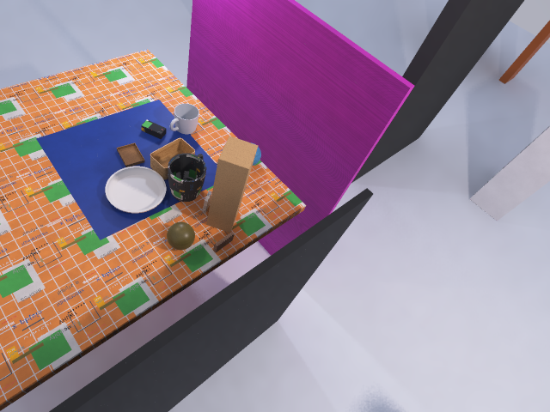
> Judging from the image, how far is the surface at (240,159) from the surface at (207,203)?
21.7 centimetres
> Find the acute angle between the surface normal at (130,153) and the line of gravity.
0 degrees
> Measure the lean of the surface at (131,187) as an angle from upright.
90 degrees
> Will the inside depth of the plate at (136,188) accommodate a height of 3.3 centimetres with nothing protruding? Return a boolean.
false
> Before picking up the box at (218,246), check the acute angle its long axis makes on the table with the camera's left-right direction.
47 degrees
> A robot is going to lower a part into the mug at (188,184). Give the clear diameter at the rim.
8.6 centimetres
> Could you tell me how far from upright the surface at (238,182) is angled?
0 degrees
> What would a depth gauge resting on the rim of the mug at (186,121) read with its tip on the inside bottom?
5.6 centimetres
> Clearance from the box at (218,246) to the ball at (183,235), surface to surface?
4.8 centimetres
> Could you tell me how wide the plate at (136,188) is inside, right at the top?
14.1 centimetres
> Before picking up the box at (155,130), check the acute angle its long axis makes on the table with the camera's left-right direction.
20 degrees
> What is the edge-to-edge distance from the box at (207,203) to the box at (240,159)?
1.3 centimetres
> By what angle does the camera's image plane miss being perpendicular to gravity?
39 degrees
